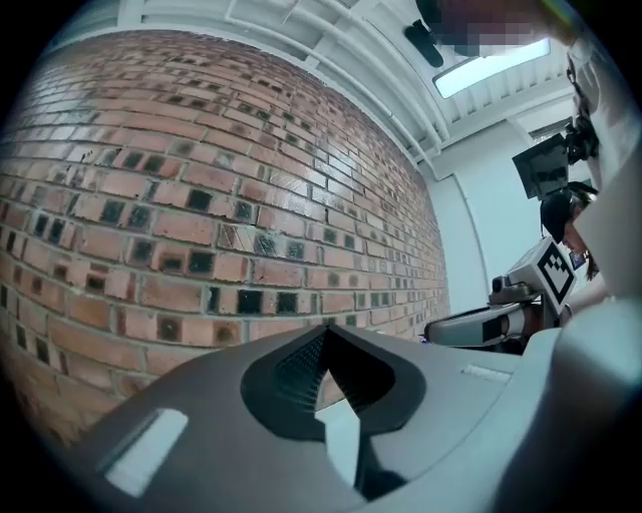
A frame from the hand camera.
Okay, how far behind point column 279, row 227 does point column 409, row 303 sit, in inches? roughly 12.1 inches
Can you tell how far point column 405, row 221 is from the camera, in inches? roughly 31.3 inches
Tell me how far into the scene point column 422, row 254 sits, measured from the camera. [inches] roughly 34.2 inches
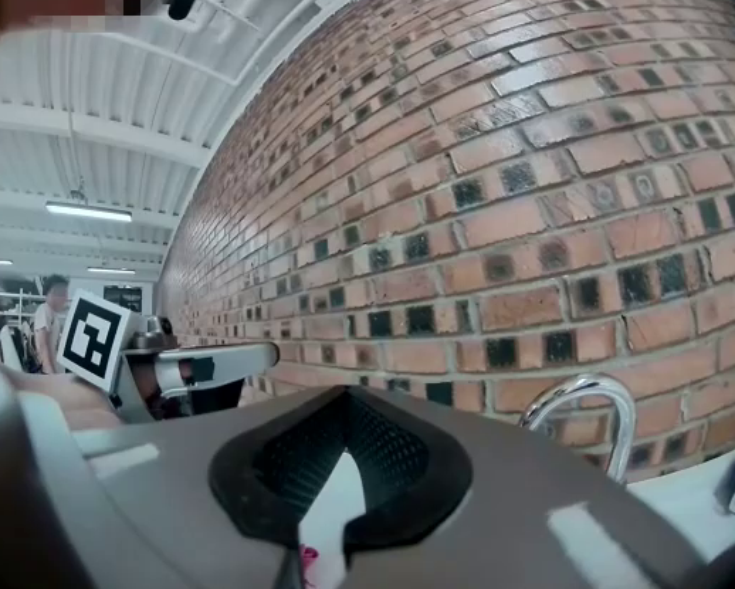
Okay, how far behind point column 382, row 185 does point column 170, row 234 sit, in inches? roughly 97.1 inches
Can you tell how far point column 186, row 254 is from the camera, in inches? roughly 61.5 inches
Tell me how far into the scene point column 409, row 91 sits, measured from the camera. [inches] roughly 13.6 inches
